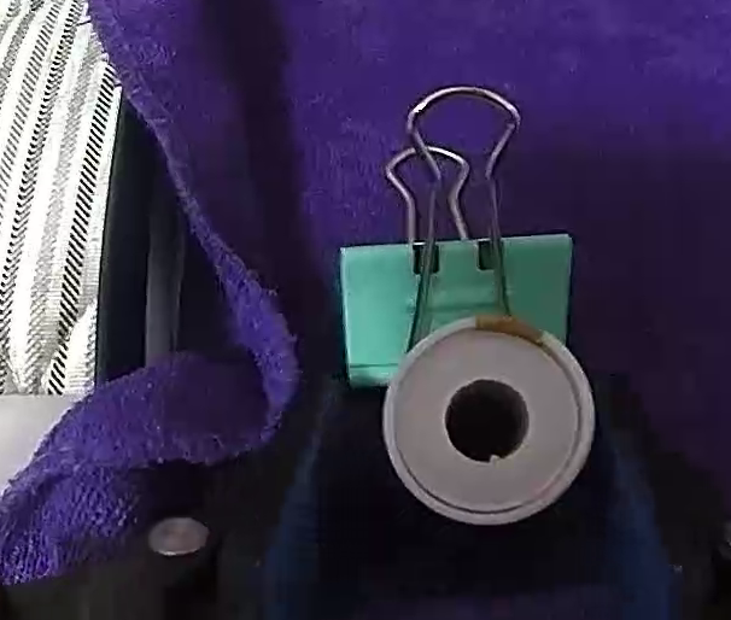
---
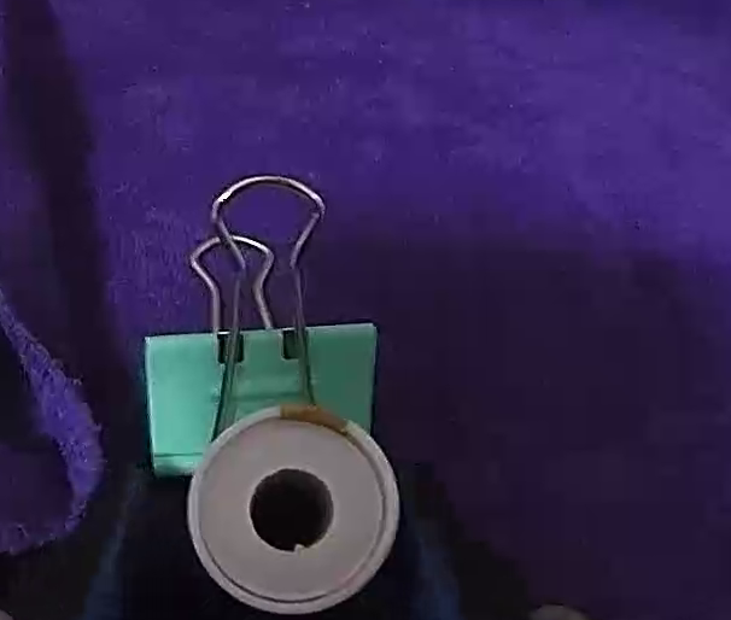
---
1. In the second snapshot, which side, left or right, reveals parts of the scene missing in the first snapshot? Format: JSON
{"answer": "right"}
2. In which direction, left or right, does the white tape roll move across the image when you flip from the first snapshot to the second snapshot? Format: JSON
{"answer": "left"}
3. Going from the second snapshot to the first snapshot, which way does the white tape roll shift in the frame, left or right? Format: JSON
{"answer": "right"}
